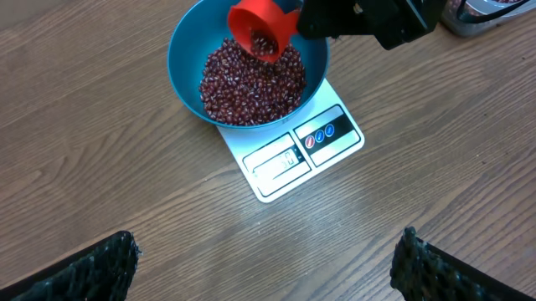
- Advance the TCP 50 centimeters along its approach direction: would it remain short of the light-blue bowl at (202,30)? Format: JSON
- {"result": false}
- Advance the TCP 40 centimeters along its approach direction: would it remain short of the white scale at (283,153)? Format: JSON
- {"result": false}
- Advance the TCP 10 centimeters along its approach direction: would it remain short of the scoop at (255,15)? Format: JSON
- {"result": true}
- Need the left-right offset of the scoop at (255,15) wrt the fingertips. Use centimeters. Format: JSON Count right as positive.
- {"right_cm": -1.1}
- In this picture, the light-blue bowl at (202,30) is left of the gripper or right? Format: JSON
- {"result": "left"}
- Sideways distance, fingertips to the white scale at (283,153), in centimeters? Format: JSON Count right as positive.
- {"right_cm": 1.8}
